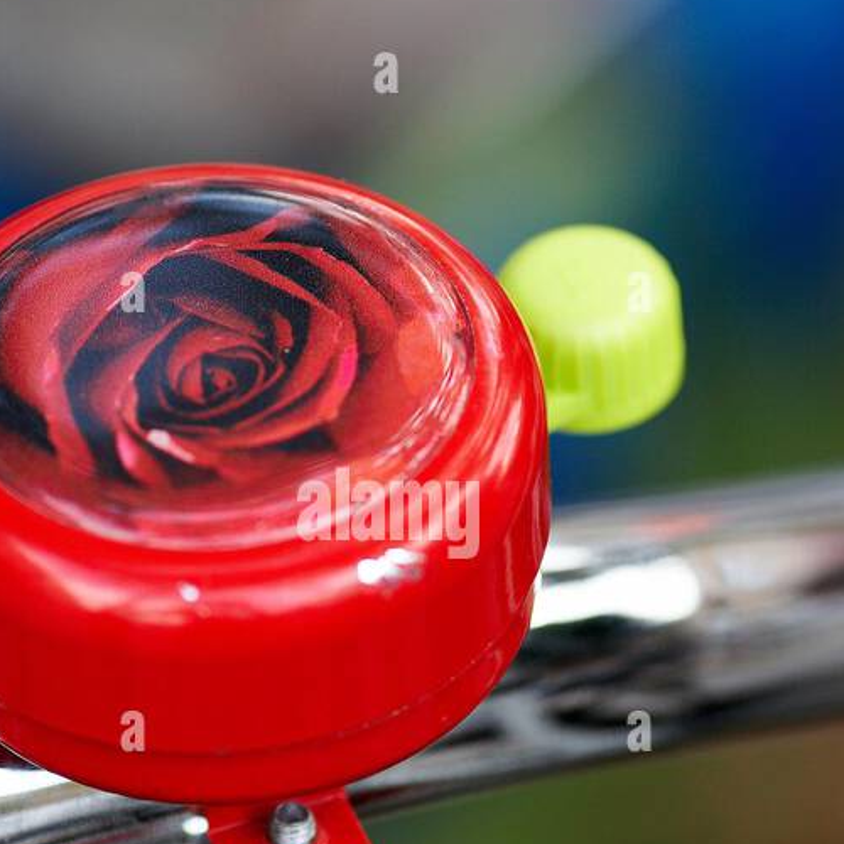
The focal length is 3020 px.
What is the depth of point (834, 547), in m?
0.297
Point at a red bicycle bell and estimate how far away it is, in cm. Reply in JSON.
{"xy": [220, 495], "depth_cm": 23.8}
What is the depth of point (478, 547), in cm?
24.4
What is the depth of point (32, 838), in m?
0.265
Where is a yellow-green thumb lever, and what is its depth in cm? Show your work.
Location: (600, 324)
Edges: (564, 228), (632, 422)
Size in pixels = sqrt((632 - 564)^2 + (422 - 228)^2) = 206 px
Physical size ≈ 2.0 cm
Depth = focal length * physical size / size in pixels = 3020 * 2.0 / 206 = 29.3 cm
